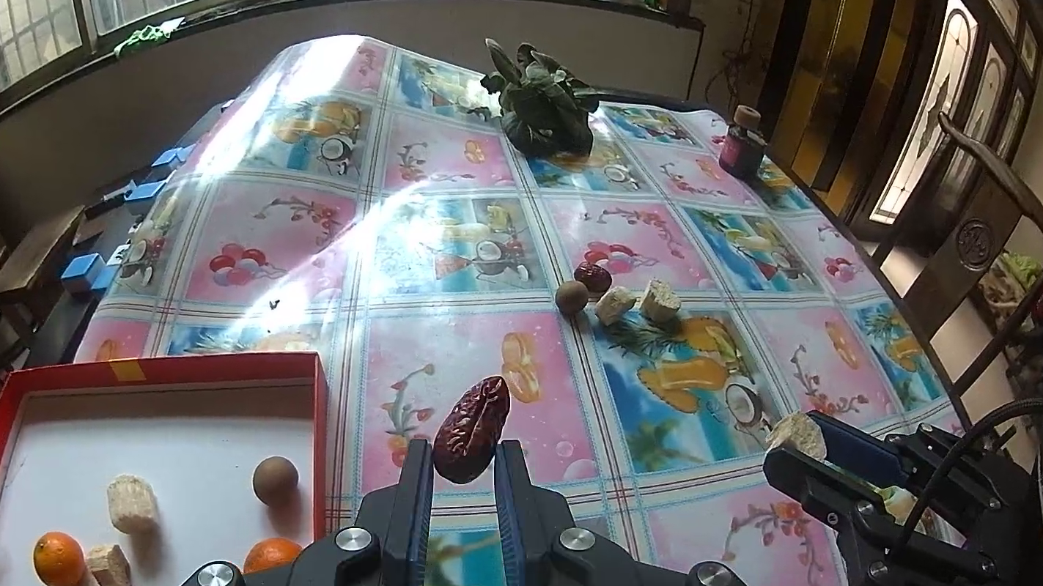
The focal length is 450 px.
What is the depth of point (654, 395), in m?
0.268
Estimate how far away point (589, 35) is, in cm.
107.8
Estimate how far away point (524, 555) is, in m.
0.075
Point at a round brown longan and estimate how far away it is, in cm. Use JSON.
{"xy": [276, 477], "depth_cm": 20.3}
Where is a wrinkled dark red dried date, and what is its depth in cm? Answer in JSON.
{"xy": [472, 430], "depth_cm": 12.1}
